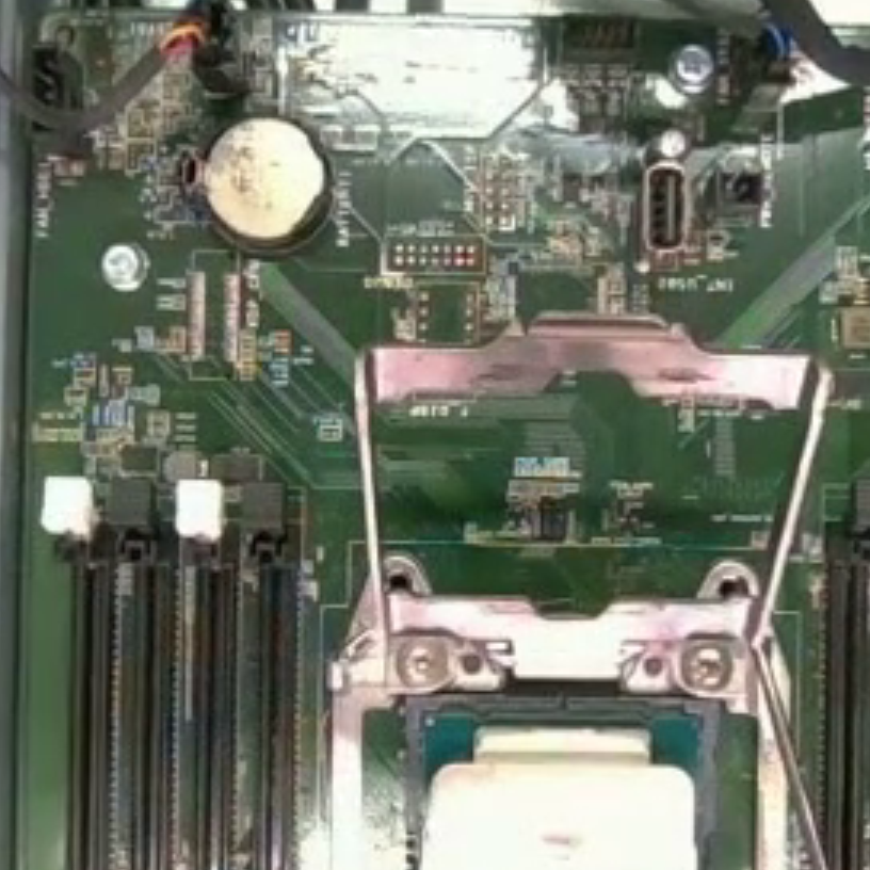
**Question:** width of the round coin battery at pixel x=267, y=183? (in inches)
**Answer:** 0.9 inches

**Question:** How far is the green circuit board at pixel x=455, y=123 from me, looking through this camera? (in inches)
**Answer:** 8.5 inches

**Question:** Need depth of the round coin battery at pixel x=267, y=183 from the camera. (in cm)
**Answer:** 20.8 centimeters

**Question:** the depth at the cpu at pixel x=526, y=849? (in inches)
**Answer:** 8.1 inches

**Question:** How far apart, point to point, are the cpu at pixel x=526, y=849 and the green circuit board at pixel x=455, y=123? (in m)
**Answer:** 0.121 meters

